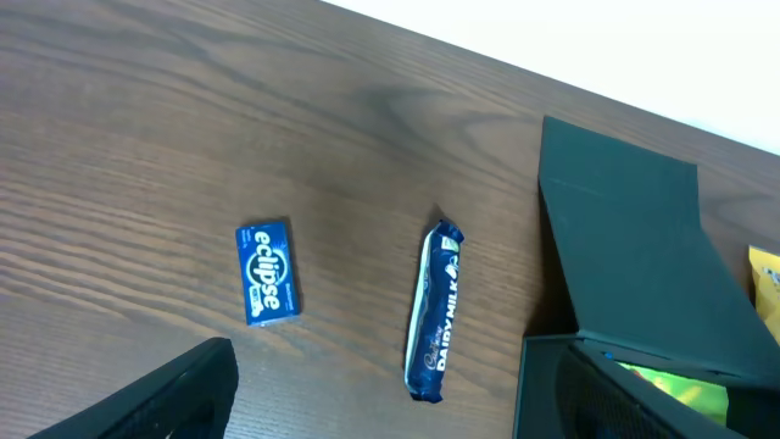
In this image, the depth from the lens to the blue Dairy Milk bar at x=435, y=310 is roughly 32.5 cm.
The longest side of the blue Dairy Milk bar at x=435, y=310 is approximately 14.8 cm.
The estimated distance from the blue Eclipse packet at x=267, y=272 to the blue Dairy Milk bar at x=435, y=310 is 13.8 cm.
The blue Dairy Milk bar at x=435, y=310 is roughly 3.6 cm across.
